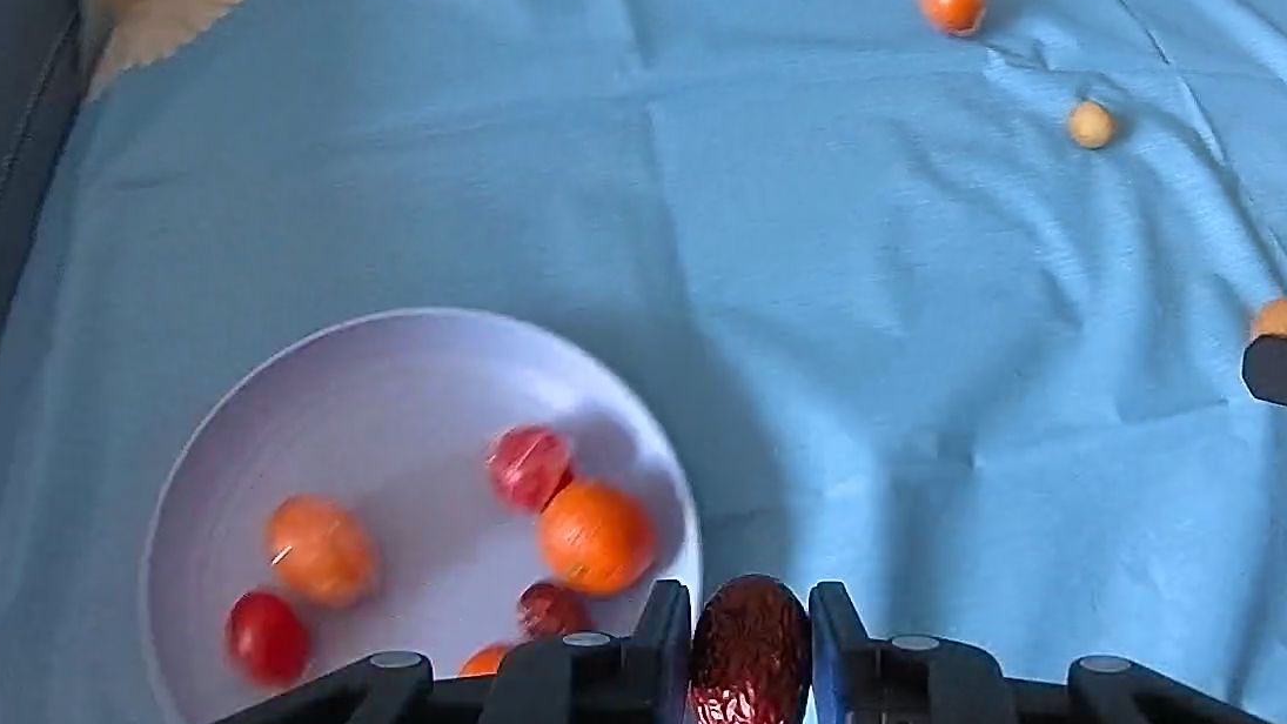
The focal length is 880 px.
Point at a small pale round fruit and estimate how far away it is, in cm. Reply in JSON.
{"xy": [1285, 319], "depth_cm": 23.9}
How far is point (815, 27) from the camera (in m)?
0.447
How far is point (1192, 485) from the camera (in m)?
0.327
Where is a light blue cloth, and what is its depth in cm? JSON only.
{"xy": [932, 350], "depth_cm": 35.1}
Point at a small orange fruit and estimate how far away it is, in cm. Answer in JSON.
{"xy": [592, 530], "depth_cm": 27.0}
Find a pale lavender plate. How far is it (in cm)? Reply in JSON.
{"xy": [377, 414], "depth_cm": 30.6}
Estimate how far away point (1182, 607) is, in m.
0.301
